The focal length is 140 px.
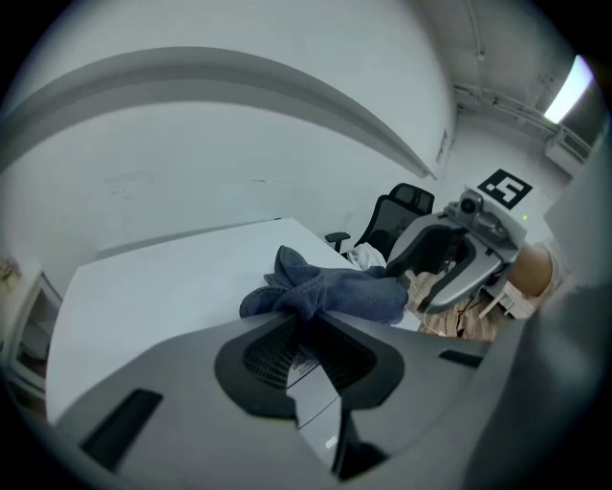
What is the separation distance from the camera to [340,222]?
1.211m

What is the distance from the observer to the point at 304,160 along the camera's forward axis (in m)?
0.728

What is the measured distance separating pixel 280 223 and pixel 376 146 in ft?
3.803

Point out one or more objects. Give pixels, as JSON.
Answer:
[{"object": "cloth", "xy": [325, 292]}]

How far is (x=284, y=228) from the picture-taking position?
275mm

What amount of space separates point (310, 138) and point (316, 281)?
0.815 m

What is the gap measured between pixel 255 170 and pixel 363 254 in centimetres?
88.4

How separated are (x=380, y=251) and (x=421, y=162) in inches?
53.47

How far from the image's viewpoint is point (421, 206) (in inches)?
32.98

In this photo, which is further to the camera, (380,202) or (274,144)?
(380,202)

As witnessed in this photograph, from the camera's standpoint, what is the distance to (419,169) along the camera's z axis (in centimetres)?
157.9

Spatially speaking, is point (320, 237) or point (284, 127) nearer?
point (284, 127)

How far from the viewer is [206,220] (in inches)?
24.39

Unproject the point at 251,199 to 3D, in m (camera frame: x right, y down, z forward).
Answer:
(-0.267, -0.223, 0.699)

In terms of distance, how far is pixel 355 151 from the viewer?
87.1 centimetres

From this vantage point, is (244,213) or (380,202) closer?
(244,213)

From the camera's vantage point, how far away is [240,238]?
0.230 metres

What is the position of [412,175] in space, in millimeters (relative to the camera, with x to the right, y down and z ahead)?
(1442, -894, 1544)
